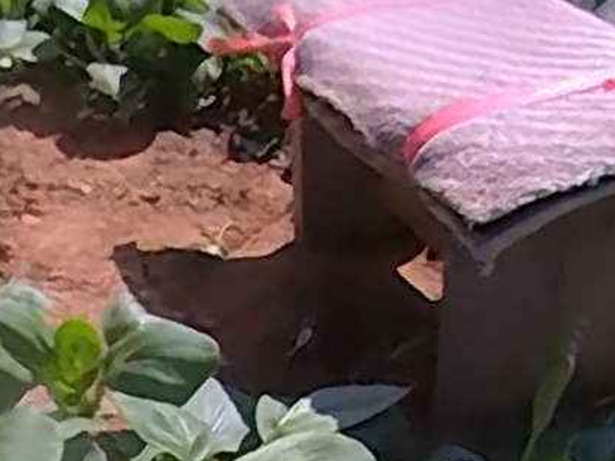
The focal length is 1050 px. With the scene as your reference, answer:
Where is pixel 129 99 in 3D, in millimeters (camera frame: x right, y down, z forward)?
(-157, -115, 923)

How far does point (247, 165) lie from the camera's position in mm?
897

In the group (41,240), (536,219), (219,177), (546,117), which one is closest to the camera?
(536,219)

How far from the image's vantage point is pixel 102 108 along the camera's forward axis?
94.5cm

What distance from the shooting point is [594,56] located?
61.9 cm

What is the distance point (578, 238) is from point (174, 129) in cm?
47.6

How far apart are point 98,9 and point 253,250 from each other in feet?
0.89

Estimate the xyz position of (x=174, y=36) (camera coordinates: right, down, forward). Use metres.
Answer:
(-0.119, -0.171, 0.937)

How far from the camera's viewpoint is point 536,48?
63.7 cm

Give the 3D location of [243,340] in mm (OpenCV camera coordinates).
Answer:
(-43, 73, 694)

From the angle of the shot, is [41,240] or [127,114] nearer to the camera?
[41,240]

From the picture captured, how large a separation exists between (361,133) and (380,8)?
15.9 centimetres

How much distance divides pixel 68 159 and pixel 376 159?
15.49 inches

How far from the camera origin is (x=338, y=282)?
2.496 ft

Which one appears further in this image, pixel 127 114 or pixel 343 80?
pixel 127 114

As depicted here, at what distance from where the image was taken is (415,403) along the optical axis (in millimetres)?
645

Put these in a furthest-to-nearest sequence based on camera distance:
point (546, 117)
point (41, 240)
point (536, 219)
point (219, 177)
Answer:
point (219, 177)
point (41, 240)
point (546, 117)
point (536, 219)

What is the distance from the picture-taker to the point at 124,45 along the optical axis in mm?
949

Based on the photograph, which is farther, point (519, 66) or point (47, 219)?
point (47, 219)

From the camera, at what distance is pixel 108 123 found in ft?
3.06

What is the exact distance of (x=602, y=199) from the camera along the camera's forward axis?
50.6 cm

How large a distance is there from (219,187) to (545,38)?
0.30m

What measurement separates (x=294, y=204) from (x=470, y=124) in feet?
0.98
